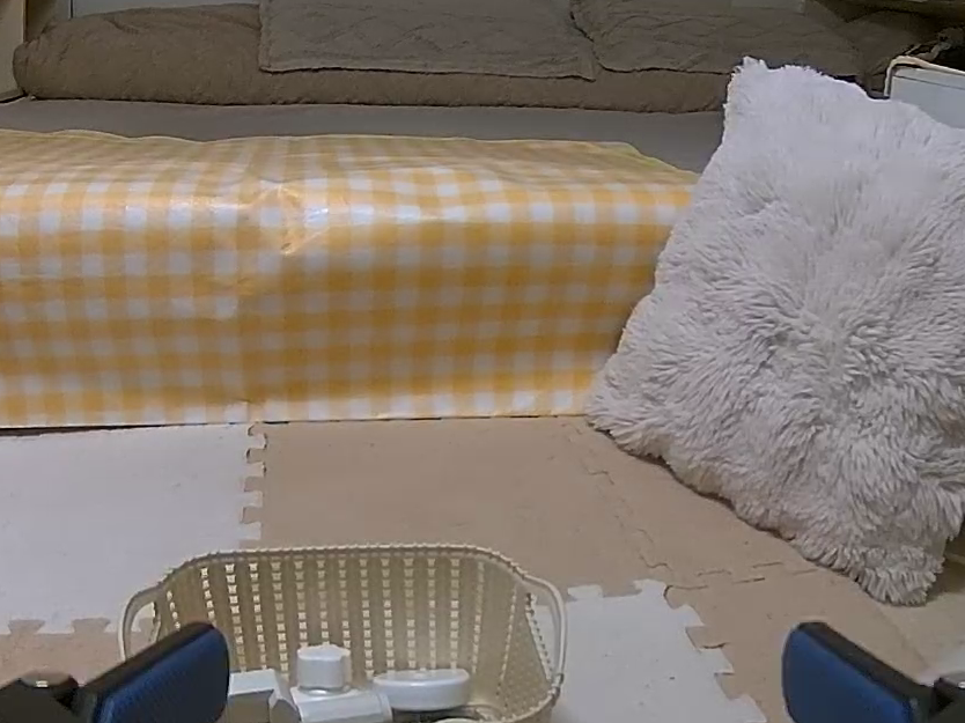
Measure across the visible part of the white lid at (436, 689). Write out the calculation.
Physical size ≈ 4.7 cm
Edge pixels: (380, 693), (470, 687)
Apparent size = √((470 − 380)² + (693 − 687)²) = 90 px
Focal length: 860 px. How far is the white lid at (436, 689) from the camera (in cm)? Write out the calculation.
Distance = focal length × physical size ÷ apparent size = 860 × 4.7 ÷ 90 = 44.9 cm
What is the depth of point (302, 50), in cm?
165.7
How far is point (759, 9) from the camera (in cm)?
204.2
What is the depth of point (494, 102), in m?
1.772
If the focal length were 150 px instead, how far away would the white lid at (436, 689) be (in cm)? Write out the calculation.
Distance = focal length × physical size ÷ apparent size = 150 × 4.7 ÷ 90 = 7.8 cm
